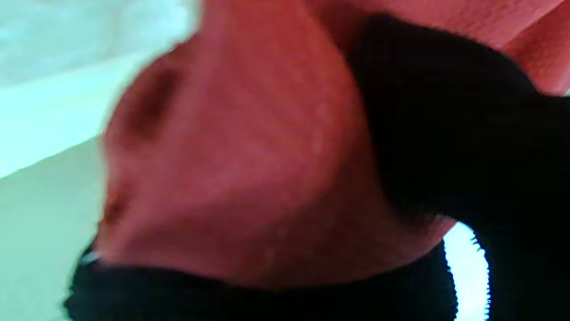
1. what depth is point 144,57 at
24.0 centimetres
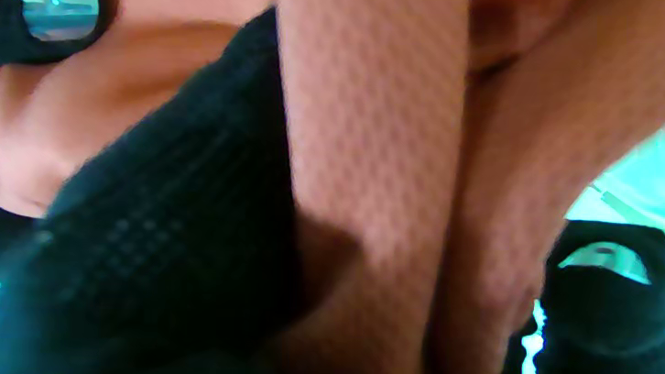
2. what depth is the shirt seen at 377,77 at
5.9 centimetres
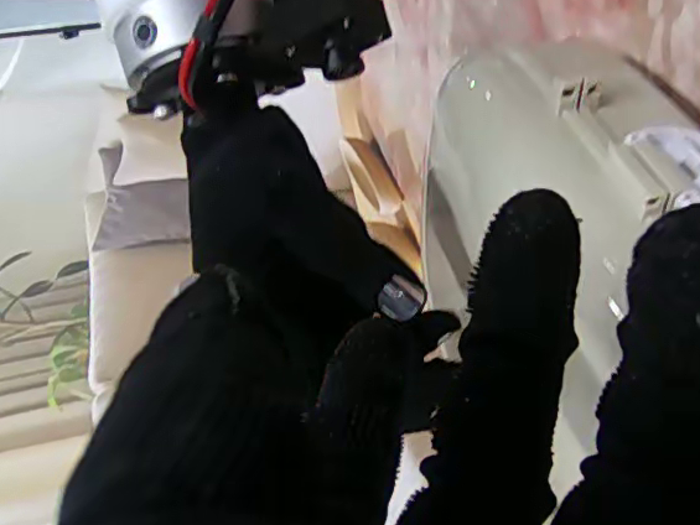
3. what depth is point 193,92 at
25.5 centimetres
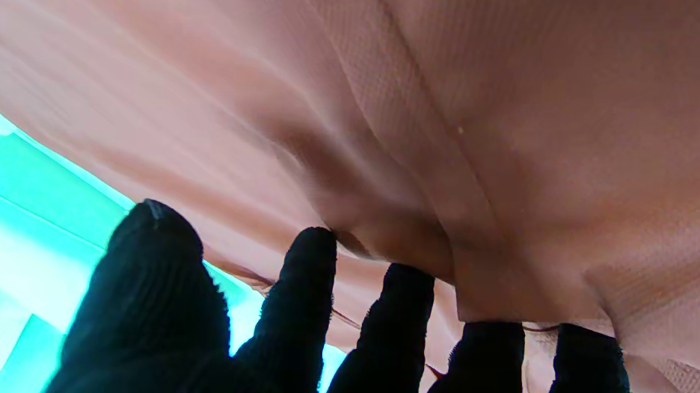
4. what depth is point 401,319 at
11.2 centimetres
